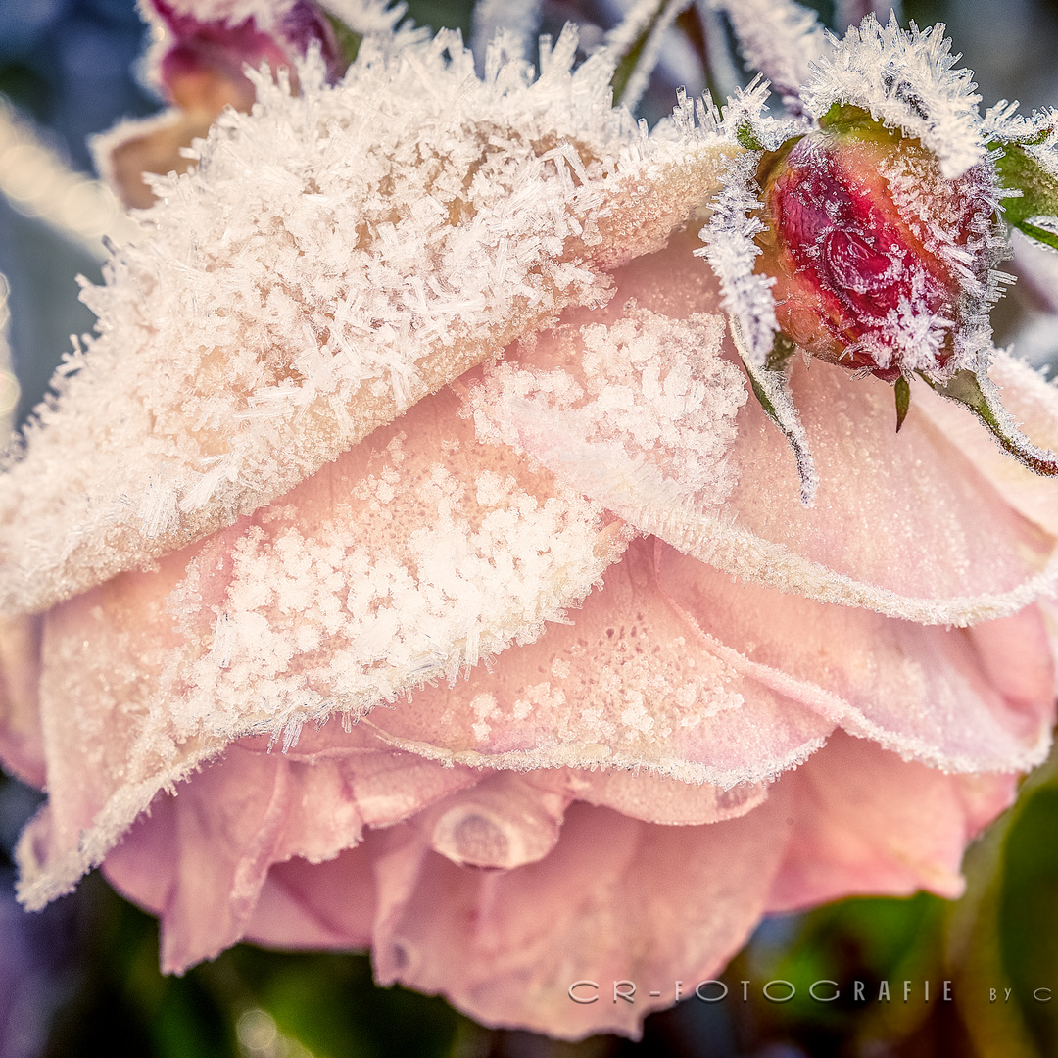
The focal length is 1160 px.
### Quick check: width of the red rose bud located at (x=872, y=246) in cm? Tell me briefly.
roughly 1.3 cm

